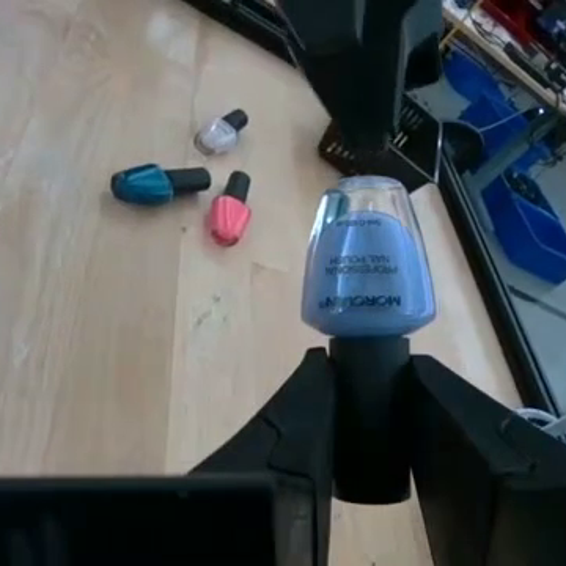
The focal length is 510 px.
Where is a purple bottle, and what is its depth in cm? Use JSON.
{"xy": [367, 285], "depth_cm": 9.3}
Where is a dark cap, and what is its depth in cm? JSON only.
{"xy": [189, 180], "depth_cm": 31.0}
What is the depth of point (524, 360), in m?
0.431
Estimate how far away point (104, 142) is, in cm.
30.7
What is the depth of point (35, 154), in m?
0.270
